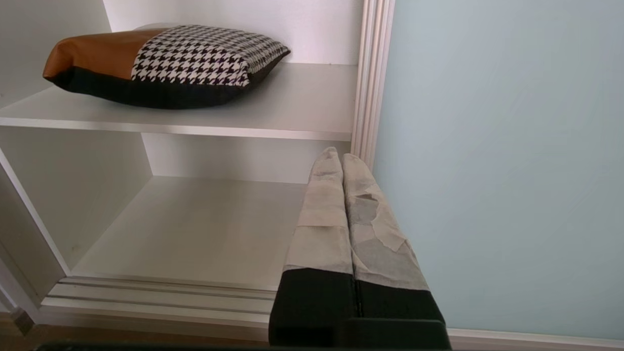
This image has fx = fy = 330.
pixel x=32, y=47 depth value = 73.8 centimeters
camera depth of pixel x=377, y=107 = 49.3 centimeters
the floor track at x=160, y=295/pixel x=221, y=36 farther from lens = the floor track at x=160, y=295
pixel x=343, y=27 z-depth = 91.7 centimeters
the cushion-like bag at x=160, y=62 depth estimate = 61.5 centimeters
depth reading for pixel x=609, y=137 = 49.8 centimeters
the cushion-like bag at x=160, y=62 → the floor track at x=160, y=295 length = 59.9 centimeters
